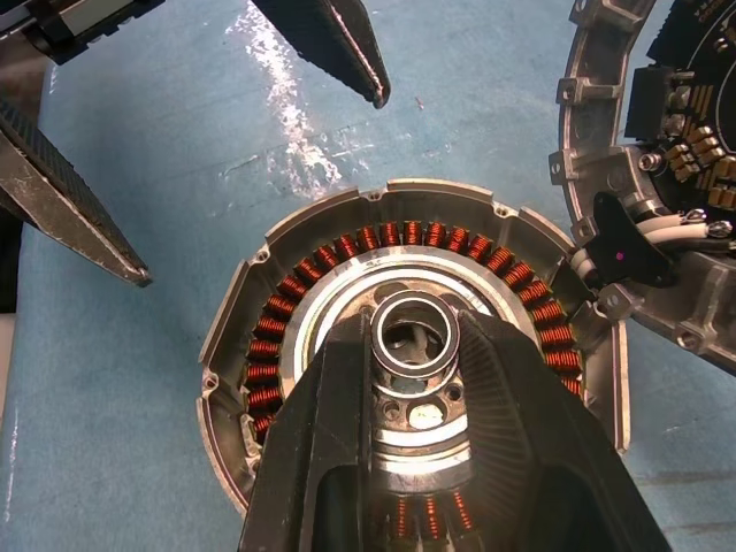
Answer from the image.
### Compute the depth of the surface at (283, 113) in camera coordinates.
Approximately 18.2 cm

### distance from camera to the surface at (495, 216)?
Approximately 11.7 cm

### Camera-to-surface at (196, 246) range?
Approximately 16.3 cm

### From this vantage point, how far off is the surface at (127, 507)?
Approximately 12.4 cm

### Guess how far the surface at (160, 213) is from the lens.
Approximately 17.3 cm

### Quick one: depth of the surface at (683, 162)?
Approximately 8.3 cm

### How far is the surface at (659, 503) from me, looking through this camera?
Approximately 11.0 cm

